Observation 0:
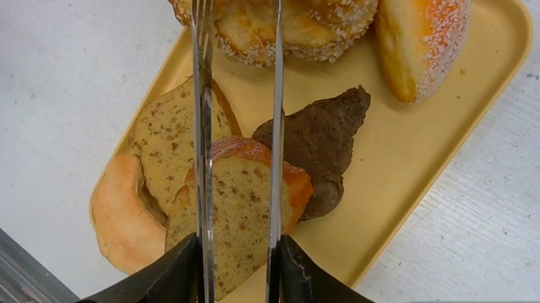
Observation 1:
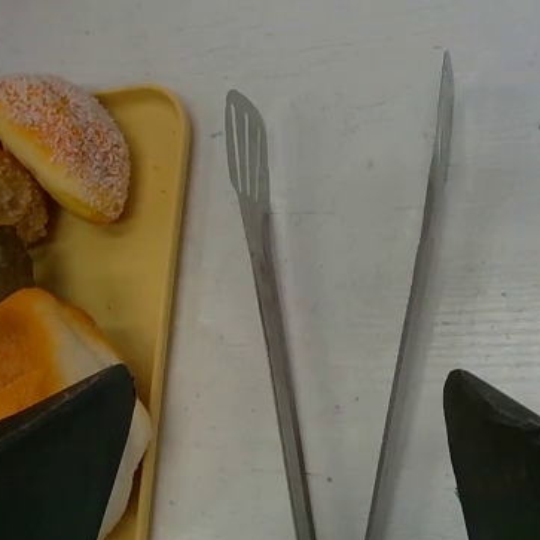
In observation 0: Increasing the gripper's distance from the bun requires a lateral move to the left.
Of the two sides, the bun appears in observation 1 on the left.
